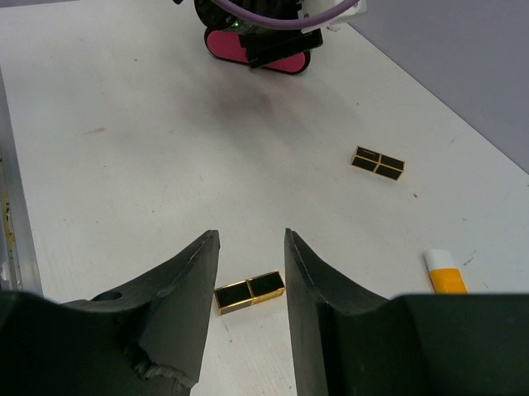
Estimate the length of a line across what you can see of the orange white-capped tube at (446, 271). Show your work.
Physical size: about 3.3 cm
Endpoints: (430, 278), (456, 268)
Size in pixels = sqrt((456 - 430)^2 + (278 - 268)^2) = 28 px
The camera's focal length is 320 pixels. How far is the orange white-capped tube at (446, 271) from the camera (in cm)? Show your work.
Depth = focal length * physical size / size in pixels = 320 * 3.3 / 28 = 37.7 cm
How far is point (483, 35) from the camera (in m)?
0.516
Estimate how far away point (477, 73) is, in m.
0.543
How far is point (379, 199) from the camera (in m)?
0.460
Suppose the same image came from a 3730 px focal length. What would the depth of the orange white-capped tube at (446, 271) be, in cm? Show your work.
Depth = focal length * physical size / size in pixels = 3730 * 3.3 / 28 = 439.6 cm
